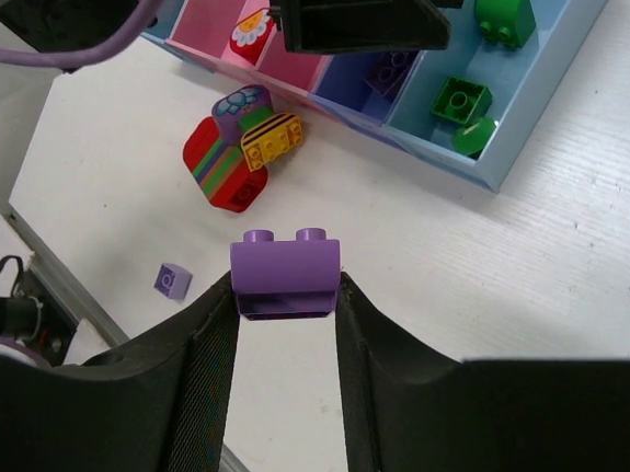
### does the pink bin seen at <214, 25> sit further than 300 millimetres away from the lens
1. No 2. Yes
2

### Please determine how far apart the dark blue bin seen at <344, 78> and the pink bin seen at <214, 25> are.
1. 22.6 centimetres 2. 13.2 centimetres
1

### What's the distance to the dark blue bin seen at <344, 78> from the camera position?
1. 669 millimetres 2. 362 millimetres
2

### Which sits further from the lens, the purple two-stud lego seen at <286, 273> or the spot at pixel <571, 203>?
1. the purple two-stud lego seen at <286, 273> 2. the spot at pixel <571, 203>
2

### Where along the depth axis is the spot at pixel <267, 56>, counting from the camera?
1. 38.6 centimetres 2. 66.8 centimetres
1

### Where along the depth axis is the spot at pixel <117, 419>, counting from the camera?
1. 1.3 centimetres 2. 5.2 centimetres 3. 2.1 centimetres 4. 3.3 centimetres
2

